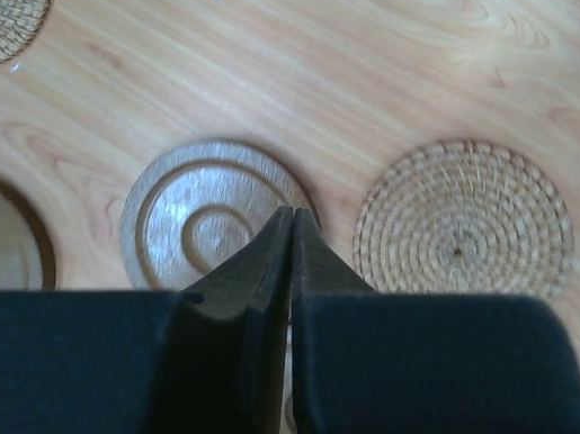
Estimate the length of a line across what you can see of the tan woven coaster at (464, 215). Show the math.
True size: about 10.2 cm
Edges: (360, 213), (570, 222)
Size in pixels = sqrt((570 - 360)^2 + (222 - 213)^2) = 210 px
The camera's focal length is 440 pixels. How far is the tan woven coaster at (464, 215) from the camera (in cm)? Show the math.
Distance from the camera = focal length * true size / size in pixels = 440 * 10.2 / 210 = 21.4 cm
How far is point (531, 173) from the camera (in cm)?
21.2
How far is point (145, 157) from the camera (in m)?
0.242
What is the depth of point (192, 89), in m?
0.233
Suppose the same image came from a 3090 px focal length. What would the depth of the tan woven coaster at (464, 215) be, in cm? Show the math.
Distance from the camera = focal length * true size / size in pixels = 3090 * 10.2 / 210 = 150.1 cm
